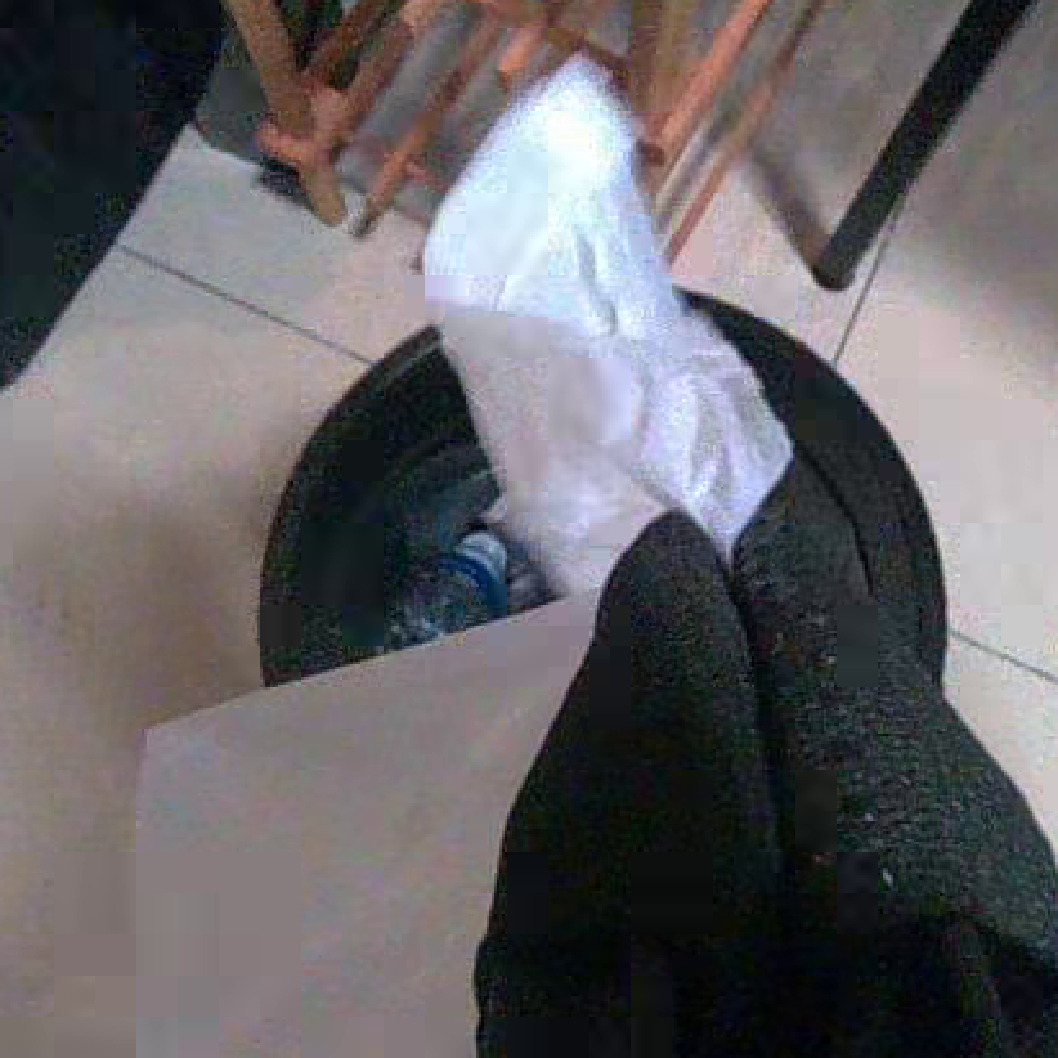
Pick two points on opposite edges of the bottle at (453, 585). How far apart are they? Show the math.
Physical size ~ 6.3 cm
Edge pixels: (399, 604), (506, 568)
Apparent size = sqrt((506 - 399)**2 + (604 - 568)**2) = 113 px
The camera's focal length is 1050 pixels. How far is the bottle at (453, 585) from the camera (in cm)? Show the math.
Depth = focal length * physical size / apparent size = 1050 * 6.3 / 113 = 58.5 cm
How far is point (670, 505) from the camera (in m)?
0.110
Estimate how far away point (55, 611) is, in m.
0.589
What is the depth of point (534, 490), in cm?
11.6
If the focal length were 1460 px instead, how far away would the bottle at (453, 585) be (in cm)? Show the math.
Depth = focal length * physical size / apparent size = 1460 * 6.3 / 113 = 81.4 cm
